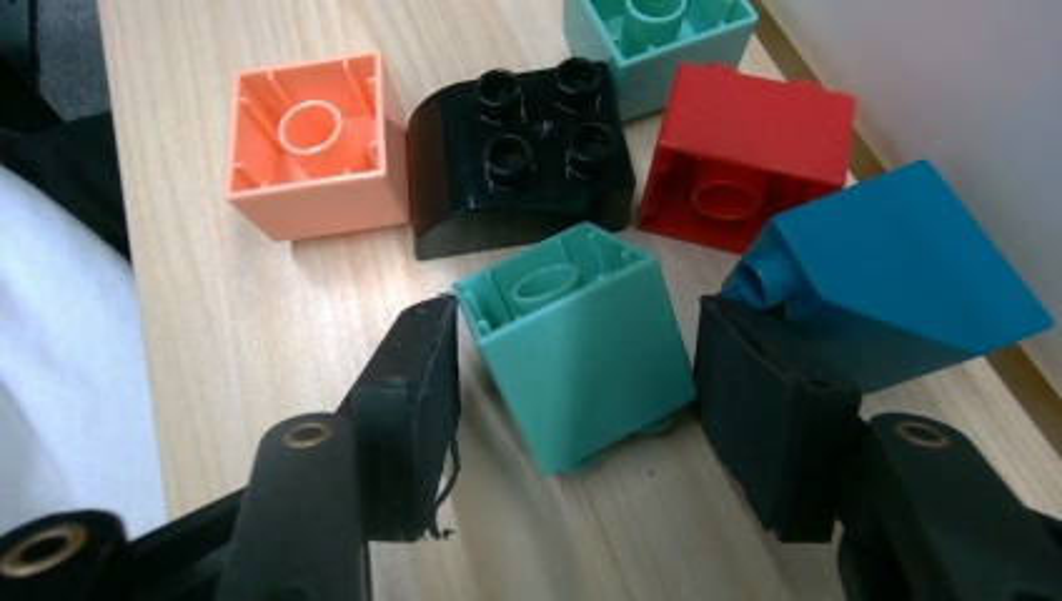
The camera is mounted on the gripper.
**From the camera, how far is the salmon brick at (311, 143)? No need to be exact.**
12 cm

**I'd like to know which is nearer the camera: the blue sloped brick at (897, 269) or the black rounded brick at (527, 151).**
the blue sloped brick

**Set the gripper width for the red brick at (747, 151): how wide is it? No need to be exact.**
3 cm

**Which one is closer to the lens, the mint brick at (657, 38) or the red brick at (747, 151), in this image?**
the red brick

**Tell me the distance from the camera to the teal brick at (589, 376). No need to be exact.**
8 cm

